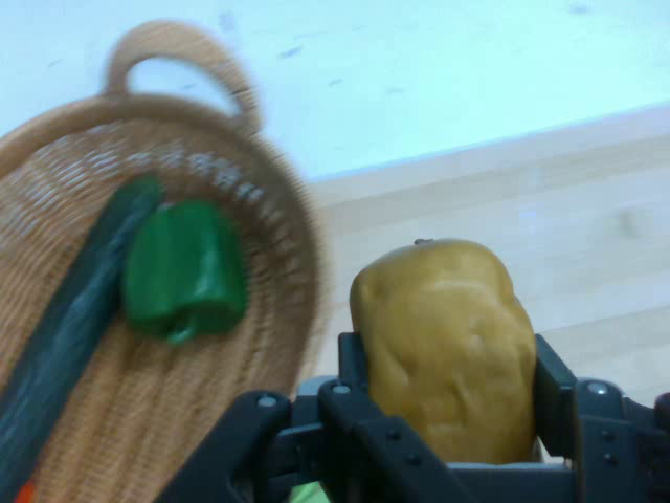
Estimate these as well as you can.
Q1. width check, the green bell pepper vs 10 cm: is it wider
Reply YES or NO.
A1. NO

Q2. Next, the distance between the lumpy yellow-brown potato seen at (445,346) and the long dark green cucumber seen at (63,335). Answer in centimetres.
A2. 28.3

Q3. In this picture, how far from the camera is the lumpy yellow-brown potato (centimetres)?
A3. 15.5

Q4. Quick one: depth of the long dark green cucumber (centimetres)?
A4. 36.8

